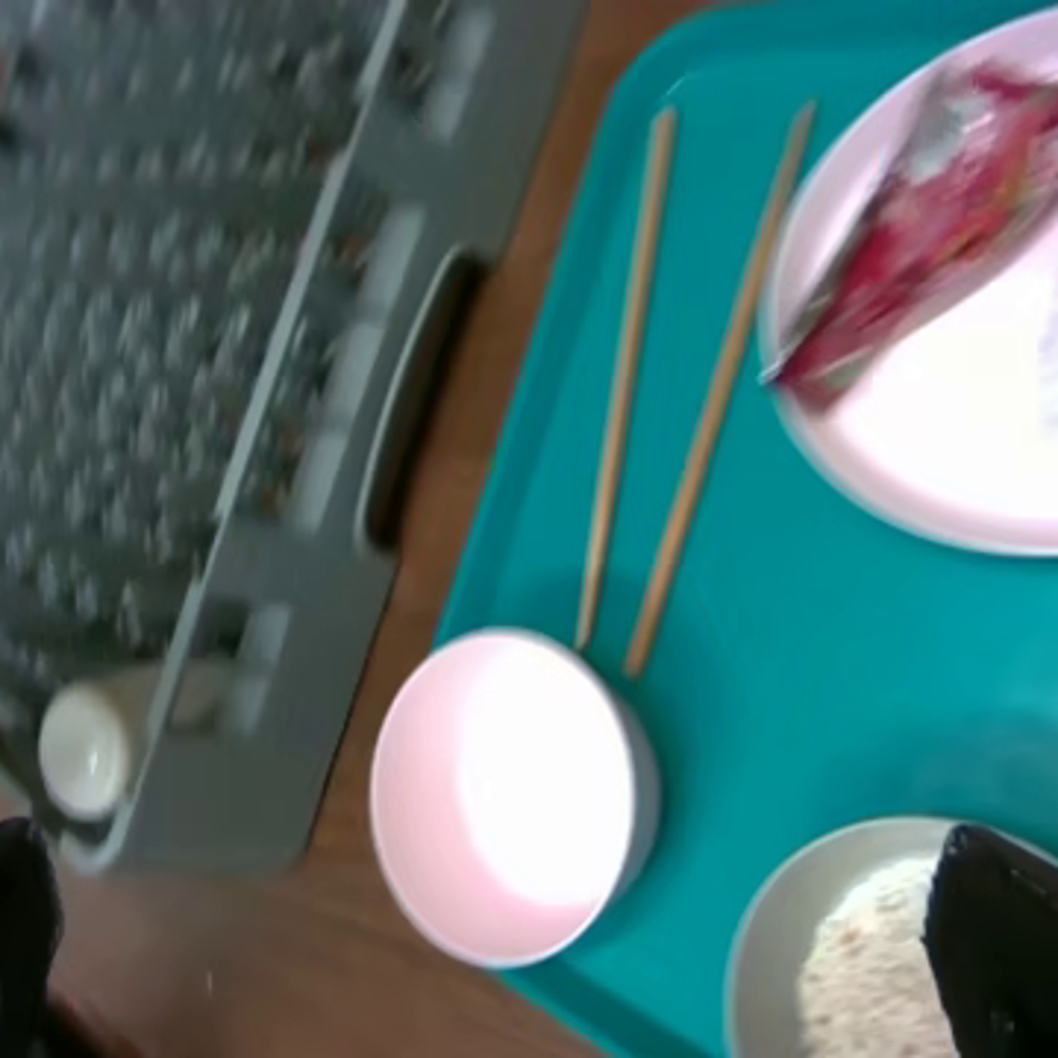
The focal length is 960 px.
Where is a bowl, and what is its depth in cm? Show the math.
Location: (512, 759)
Edge pixels: (400, 695), (607, 903)
Span in pixels = √((607 − 400)² + (903 − 695)²) = 293 px
Actual span ≈ 11.2 cm
Distance from the camera = focal length × actual span / span in pixels = 960 × 11.2 / 293 = 36.7 cm
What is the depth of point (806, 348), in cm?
32.7
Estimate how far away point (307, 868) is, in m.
0.47
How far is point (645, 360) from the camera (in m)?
0.41
